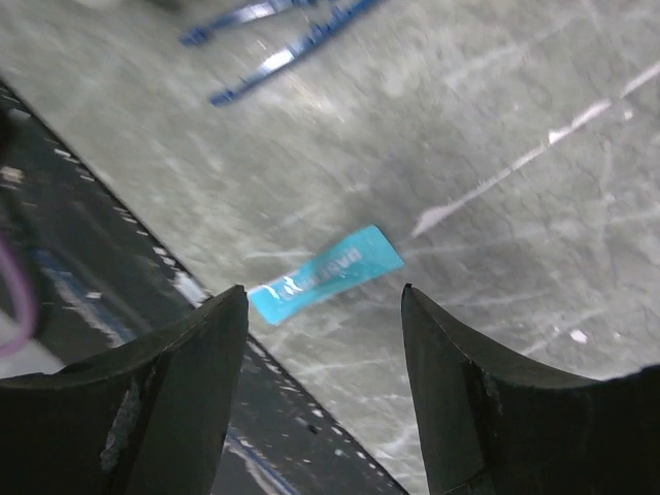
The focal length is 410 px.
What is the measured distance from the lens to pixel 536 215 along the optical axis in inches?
6.50

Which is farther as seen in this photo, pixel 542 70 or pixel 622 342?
pixel 622 342

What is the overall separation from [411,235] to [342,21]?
0.294 ft

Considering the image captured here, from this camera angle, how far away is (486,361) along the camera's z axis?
7.9cm

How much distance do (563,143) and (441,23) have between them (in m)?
0.06

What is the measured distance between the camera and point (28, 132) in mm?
193

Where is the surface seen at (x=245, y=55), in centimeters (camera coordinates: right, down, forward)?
(-3.7, -7.6, 16.1)

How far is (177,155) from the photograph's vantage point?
0.18m

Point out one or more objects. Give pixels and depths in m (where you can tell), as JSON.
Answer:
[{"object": "black rail", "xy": [93, 258], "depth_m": 0.215}, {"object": "purple cable", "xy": [14, 295]}, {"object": "teal packet", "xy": [325, 274], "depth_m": 0.194}, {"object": "table", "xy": [495, 124], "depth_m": 0.154}]

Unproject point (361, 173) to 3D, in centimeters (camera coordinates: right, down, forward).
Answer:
(1.0, -3.0, 17.2)

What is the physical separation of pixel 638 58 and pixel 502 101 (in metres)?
0.04

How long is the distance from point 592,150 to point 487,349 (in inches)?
4.25

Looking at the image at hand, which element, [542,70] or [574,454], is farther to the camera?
[542,70]

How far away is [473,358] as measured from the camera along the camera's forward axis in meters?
0.08

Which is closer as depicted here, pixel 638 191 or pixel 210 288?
pixel 638 191

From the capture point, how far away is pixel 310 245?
0.624ft

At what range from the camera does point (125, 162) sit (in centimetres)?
19.1

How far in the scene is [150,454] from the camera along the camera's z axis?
0.07m
